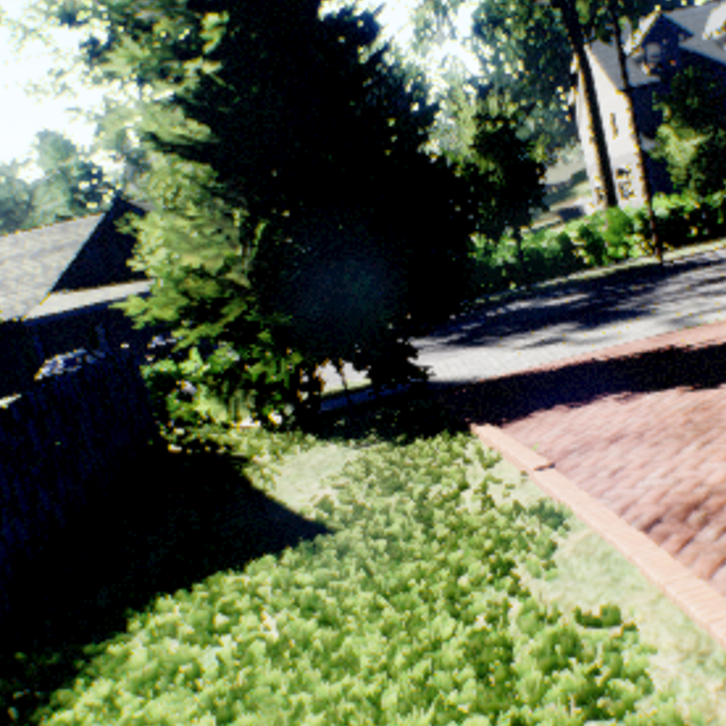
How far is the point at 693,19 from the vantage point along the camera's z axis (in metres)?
49.2

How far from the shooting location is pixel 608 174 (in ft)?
118

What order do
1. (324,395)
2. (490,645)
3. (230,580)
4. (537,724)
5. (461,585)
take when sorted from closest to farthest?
(537,724), (490,645), (461,585), (230,580), (324,395)

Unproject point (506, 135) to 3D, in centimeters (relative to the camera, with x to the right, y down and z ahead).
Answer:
(519, -797, 2930)

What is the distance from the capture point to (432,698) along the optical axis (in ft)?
12.0

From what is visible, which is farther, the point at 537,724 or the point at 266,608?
the point at 266,608

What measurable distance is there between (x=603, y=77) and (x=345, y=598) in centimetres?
4941

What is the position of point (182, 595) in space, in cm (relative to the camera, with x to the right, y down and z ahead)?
(-123, 165, 611)

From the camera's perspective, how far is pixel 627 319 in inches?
753

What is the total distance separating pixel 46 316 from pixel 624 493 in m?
36.0

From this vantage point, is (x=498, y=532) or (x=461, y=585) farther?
(x=498, y=532)

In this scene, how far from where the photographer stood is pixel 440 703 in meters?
3.59

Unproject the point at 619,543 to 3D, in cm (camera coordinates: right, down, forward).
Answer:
(156, 109, 490)

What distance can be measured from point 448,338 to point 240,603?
19.0 metres

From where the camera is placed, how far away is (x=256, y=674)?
171 inches

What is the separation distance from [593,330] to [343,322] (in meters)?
8.29

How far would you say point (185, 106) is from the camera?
14217 mm

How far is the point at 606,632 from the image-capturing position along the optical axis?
12.8ft

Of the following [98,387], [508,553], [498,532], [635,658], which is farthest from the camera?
[98,387]

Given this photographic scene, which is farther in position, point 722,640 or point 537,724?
point 722,640

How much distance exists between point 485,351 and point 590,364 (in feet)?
18.6

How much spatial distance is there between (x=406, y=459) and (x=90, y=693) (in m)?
5.52

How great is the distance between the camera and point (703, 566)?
4367 millimetres
